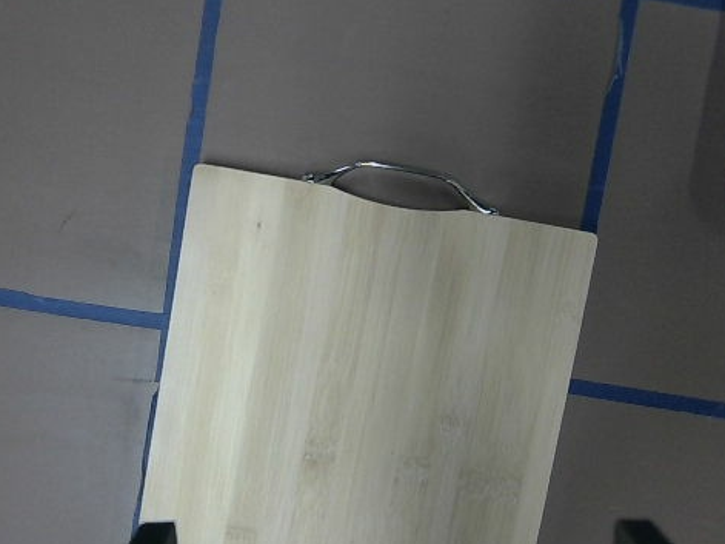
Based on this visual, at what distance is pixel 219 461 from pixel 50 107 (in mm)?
232

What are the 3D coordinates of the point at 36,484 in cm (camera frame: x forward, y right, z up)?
(43.2, -20.2, -13.2)

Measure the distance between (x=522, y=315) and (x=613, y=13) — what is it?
18.4 cm

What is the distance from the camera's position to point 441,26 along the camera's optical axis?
42.2cm

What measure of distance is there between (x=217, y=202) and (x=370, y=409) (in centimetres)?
15.0

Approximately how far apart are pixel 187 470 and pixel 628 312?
28.2 cm

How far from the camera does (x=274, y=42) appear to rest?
418 mm

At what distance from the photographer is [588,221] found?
43.4 centimetres

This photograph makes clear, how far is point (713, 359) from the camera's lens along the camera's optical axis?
0.443 m

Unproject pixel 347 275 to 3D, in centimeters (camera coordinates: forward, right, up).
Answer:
(41.6, -0.9, -0.2)

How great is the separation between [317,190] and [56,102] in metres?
0.163

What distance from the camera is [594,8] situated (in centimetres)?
42.5

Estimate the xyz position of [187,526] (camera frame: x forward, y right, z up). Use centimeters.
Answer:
(42.2, -10.5, -15.3)

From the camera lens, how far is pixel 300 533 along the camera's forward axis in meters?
0.425

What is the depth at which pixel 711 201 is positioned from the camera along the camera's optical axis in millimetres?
436

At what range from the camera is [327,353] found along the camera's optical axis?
41.8 cm

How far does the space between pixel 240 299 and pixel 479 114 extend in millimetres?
178

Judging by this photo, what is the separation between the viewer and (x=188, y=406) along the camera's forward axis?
1.369ft
